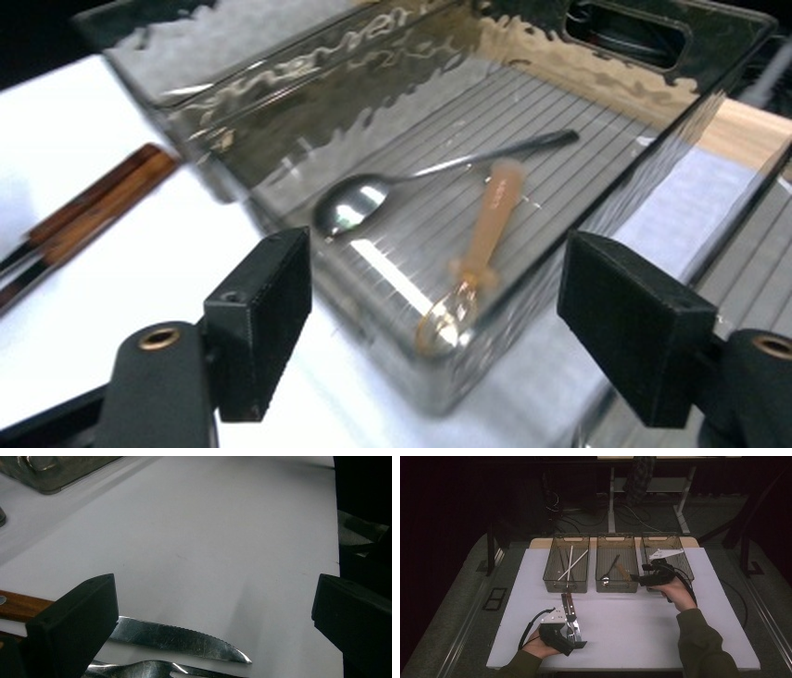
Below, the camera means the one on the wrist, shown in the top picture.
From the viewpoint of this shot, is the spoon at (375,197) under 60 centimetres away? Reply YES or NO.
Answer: YES.
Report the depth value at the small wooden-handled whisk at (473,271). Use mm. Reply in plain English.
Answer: From where the picture was taken, the small wooden-handled whisk at (473,271) is about 217 millimetres away.
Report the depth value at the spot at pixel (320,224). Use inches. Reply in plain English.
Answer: The spot at pixel (320,224) sits 9.5 inches from the camera.
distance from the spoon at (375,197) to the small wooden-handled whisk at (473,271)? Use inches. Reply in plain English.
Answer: A straight line from the spoon at (375,197) to the small wooden-handled whisk at (473,271) would be 2.9 inches long.
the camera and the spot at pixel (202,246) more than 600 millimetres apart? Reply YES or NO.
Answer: NO.
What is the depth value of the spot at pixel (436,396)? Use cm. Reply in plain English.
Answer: The estimated depth of the spot at pixel (436,396) from the camera is 14.8 centimetres.
